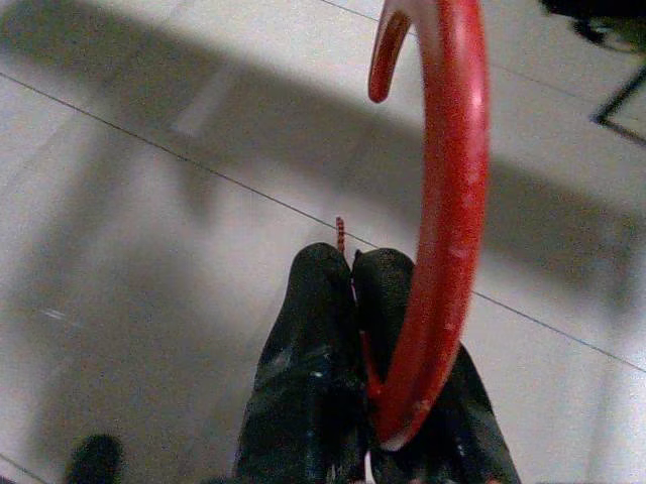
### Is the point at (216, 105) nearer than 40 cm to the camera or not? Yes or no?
no

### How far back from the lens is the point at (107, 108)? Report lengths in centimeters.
It's roughly 89.0 cm from the lens.

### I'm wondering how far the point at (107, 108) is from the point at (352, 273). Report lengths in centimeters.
Somewhere around 97.9 cm.

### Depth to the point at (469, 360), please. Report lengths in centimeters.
That's 6.6 cm.

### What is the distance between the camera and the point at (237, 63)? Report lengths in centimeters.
That's 91.4 cm.

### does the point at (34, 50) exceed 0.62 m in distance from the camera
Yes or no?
yes

